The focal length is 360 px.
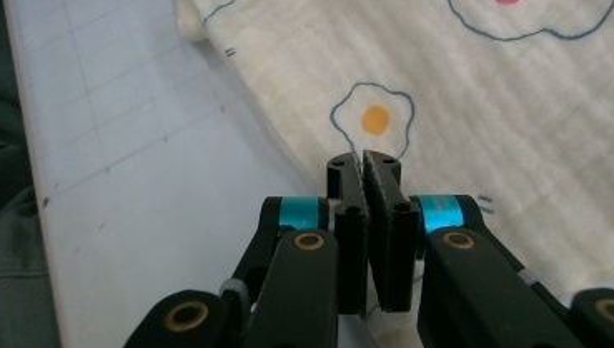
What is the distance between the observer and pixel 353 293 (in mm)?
81

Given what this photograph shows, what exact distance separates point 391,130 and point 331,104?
2.3 cm

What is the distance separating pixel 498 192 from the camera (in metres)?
0.105

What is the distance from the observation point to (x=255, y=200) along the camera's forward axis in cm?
11.8

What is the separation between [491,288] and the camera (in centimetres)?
5.6

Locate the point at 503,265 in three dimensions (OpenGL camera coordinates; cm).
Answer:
(3.4, -1.6, -6.0)

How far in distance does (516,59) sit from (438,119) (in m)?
0.036

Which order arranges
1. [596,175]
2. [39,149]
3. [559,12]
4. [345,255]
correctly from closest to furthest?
[345,255]
[596,175]
[559,12]
[39,149]

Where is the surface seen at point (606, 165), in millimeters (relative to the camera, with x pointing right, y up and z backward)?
(88, 2, -101)

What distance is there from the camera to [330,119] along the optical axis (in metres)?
0.125

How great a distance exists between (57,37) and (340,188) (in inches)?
6.31

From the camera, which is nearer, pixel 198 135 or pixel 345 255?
pixel 345 255

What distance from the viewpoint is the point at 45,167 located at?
14.1 cm

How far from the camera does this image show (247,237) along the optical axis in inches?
4.46

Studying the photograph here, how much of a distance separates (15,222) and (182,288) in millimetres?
203

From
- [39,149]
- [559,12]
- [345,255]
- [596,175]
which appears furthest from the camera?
[39,149]

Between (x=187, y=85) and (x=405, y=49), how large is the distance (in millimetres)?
84

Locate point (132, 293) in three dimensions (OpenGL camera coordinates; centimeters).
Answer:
(-5.4, -3.7, -11.5)

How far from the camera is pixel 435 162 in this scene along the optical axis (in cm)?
11.2

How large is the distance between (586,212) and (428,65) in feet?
0.218

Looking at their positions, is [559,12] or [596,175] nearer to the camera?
[596,175]

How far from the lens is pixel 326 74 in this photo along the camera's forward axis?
13.2 cm
